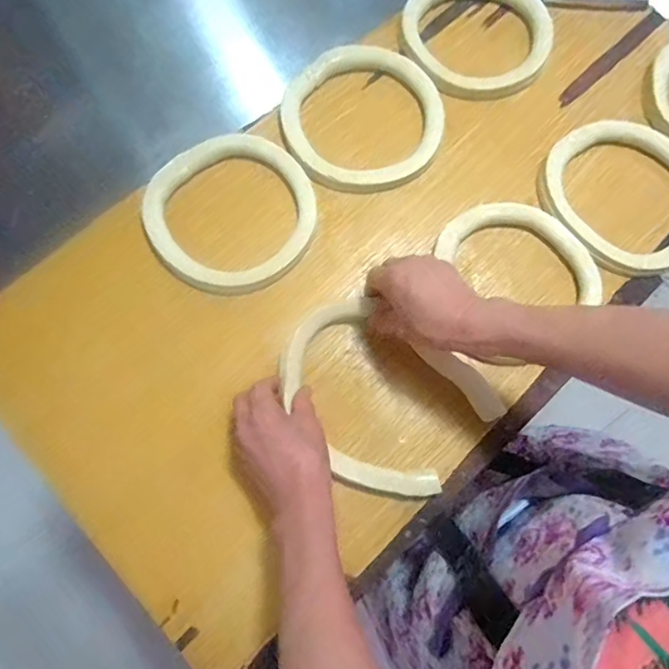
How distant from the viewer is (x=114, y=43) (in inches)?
26.45

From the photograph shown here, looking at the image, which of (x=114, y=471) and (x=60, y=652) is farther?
(x=60, y=652)

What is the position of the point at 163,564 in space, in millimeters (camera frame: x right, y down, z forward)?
(-162, 218, 485)

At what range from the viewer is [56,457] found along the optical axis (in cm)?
49.5

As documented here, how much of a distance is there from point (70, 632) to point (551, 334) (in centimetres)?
149.2

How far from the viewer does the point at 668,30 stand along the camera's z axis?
2.072ft

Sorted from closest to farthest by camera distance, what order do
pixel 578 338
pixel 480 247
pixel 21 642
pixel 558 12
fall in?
pixel 578 338 → pixel 480 247 → pixel 558 12 → pixel 21 642

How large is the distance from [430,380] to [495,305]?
0.456ft

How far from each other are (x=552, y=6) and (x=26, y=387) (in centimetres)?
76.1

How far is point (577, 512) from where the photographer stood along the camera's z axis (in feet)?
1.330

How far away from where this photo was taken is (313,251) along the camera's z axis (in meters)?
0.570

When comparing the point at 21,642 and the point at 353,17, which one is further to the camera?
the point at 21,642

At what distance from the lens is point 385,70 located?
2.002ft

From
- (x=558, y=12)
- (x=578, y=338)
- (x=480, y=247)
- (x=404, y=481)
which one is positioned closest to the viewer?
(x=578, y=338)

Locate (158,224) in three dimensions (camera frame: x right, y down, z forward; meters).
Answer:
(-0.185, -0.116, 0.542)

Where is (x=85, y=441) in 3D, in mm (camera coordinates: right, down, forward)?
(-251, 107, 515)

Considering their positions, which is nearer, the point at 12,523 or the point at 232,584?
the point at 232,584

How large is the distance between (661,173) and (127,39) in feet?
2.250

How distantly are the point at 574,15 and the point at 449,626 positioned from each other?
72.2 cm

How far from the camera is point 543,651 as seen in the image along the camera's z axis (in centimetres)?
23.0

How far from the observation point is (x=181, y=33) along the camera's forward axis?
689 millimetres

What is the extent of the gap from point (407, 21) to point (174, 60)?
0.317m

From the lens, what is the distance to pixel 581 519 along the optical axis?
39.5cm
